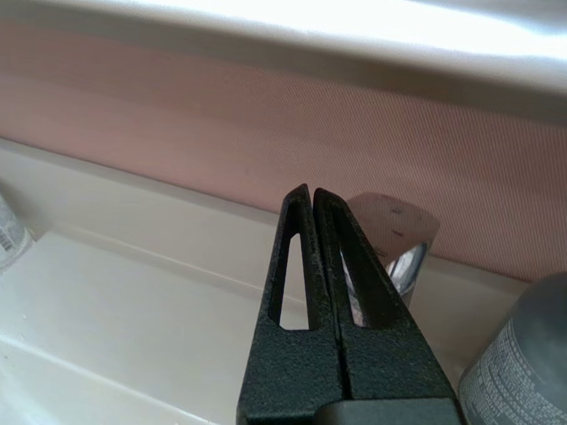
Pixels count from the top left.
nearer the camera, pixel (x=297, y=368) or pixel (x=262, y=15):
pixel (x=297, y=368)
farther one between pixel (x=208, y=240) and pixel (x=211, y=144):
pixel (x=208, y=240)
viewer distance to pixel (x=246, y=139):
27.5 cm
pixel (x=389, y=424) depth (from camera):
6.2 cm
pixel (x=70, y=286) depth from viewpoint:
36.2 cm
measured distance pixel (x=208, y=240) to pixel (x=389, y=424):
28.4 cm
